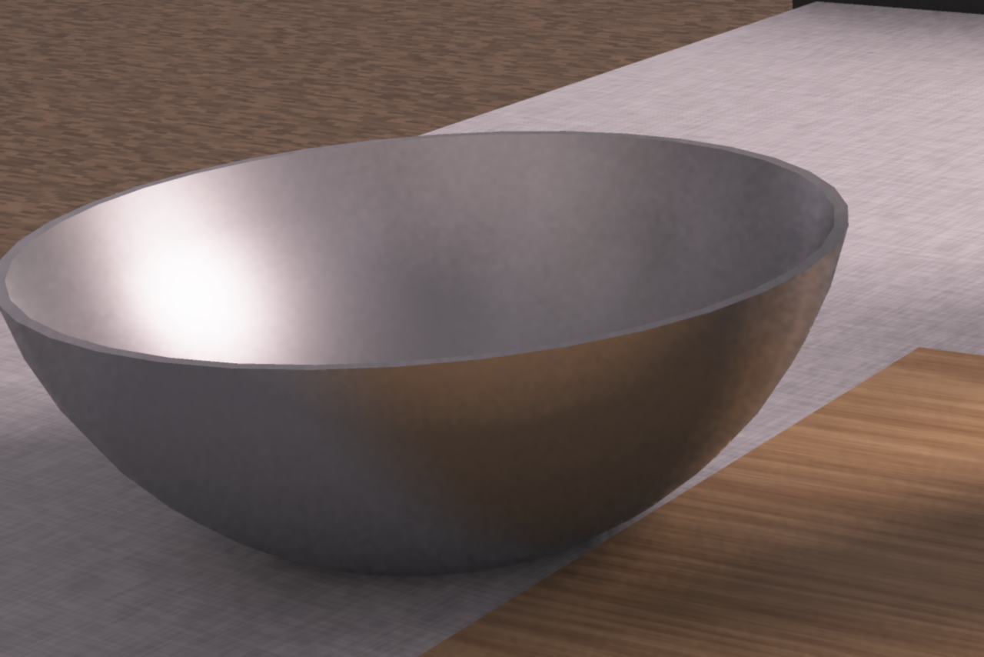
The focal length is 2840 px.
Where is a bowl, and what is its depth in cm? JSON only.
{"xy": [420, 291], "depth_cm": 69.7}
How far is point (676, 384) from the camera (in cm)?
55.2
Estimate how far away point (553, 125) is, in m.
0.984
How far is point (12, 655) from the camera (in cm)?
57.5
